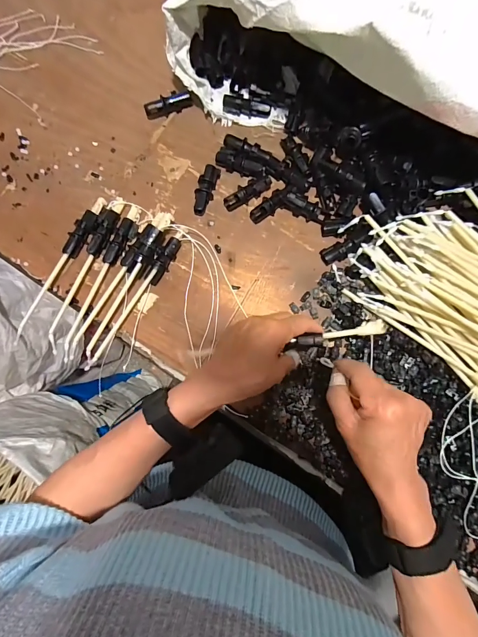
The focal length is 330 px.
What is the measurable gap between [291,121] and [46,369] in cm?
71.7

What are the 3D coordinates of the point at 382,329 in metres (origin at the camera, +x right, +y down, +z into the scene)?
(0.144, 0.011, 0.335)

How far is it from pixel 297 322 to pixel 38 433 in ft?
1.74

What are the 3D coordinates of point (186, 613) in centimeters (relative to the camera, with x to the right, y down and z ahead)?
(-2.8, 15.7, 17.8)

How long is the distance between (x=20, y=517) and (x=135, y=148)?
0.45 meters

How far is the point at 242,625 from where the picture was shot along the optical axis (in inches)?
7.14

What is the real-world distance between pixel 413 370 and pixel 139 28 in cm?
61.3

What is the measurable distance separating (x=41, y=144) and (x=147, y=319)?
309 millimetres

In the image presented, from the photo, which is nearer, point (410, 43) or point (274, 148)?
point (410, 43)

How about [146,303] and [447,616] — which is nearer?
[447,616]

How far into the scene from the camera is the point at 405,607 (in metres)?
0.28

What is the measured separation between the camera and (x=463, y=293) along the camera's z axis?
38.1 cm

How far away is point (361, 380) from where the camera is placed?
29.2cm

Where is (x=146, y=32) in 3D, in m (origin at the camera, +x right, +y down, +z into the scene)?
(-0.137, -0.421, 0.491)

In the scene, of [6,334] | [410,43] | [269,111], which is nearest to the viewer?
[410,43]

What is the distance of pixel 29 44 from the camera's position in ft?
1.66

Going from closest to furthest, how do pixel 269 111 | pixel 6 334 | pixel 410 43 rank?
pixel 410 43
pixel 269 111
pixel 6 334

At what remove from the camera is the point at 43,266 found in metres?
0.45

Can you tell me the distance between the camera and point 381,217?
41.0cm

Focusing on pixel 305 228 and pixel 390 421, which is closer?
pixel 390 421

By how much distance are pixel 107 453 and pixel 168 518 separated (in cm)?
8.8

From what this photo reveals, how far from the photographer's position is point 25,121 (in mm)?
490

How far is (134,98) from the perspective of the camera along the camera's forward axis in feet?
1.58
